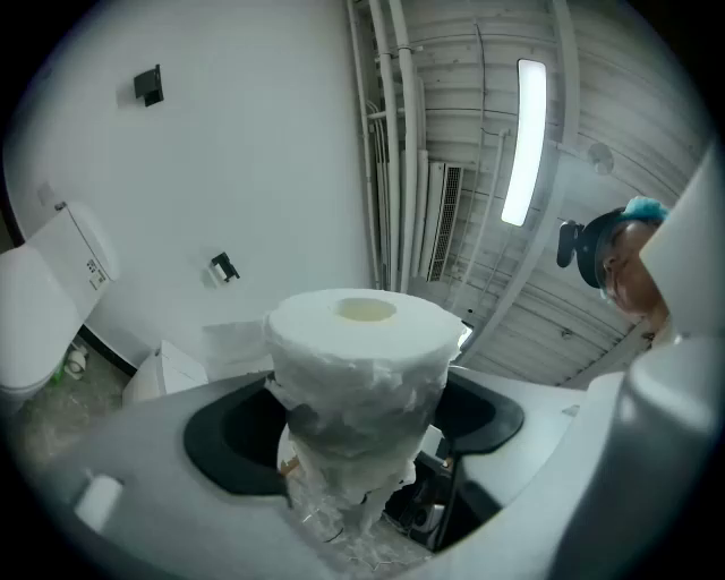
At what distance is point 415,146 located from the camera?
119.5 cm

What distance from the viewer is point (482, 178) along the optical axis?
1.27 metres

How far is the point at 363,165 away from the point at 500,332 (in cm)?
285.0

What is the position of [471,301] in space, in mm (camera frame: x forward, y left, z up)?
(2215, -1583, -175)

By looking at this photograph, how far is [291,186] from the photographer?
1.16 metres

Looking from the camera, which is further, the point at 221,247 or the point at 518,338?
the point at 518,338

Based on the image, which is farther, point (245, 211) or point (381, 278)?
point (381, 278)

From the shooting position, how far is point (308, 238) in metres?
1.50

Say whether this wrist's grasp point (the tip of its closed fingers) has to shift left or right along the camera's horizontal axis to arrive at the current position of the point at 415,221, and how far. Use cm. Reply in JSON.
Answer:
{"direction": "right", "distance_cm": 56.6}

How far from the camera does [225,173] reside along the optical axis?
77.4 cm

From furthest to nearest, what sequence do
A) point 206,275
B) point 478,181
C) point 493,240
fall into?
1. point 493,240
2. point 478,181
3. point 206,275

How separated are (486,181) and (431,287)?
1.65 meters

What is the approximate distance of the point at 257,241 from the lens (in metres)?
1.15

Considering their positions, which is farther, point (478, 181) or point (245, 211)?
point (478, 181)

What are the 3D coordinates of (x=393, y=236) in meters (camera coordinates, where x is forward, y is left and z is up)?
(1.937, -0.374, 0.630)

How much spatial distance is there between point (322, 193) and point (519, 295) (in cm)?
242.8

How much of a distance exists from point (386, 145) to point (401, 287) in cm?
174.6

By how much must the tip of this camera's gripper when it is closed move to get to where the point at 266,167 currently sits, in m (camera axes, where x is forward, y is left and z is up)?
(0.838, 0.666, 0.907)

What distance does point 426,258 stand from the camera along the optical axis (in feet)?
6.62

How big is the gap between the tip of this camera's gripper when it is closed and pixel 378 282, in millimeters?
2556

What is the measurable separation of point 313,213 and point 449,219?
1.33m

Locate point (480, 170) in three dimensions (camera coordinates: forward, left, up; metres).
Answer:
(1.232, -1.128, 1.133)

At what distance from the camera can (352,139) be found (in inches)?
52.83

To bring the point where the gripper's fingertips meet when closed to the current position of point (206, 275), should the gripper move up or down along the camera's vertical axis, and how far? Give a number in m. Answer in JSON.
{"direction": "up", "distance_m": 0.149}

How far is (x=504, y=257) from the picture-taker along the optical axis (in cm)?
156.7

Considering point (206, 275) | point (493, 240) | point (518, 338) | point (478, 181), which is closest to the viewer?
point (206, 275)

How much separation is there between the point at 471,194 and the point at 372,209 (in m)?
1.09
